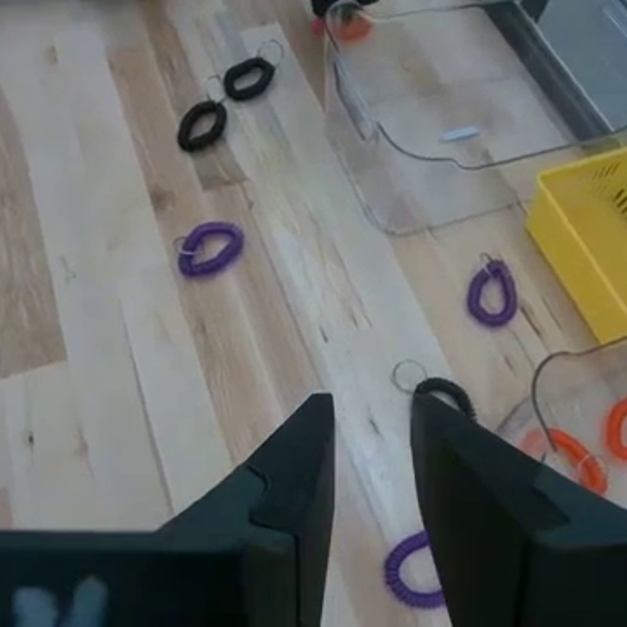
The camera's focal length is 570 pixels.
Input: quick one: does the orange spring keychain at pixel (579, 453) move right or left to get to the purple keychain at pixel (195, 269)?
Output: left
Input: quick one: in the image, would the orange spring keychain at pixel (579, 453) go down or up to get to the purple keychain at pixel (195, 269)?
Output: up
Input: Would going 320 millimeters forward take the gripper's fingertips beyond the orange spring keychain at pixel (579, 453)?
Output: Yes.
